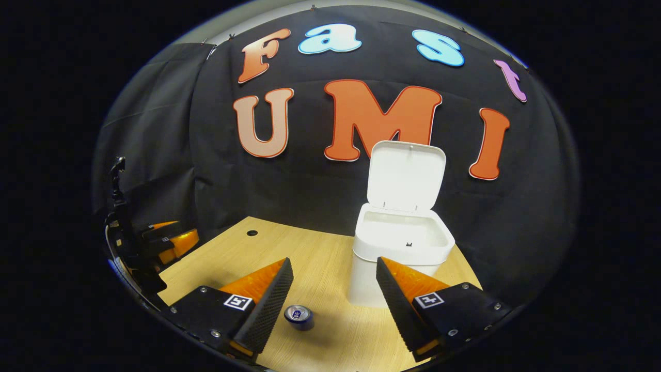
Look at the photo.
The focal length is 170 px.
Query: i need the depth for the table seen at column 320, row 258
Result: About 59.0 centimetres.
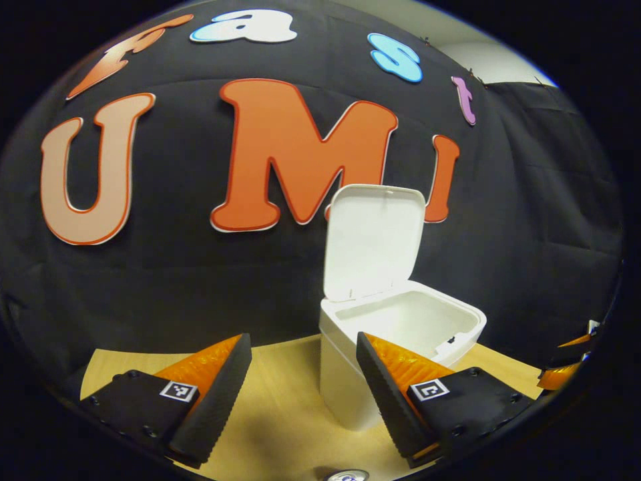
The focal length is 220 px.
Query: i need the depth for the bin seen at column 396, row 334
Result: About 41.2 centimetres.
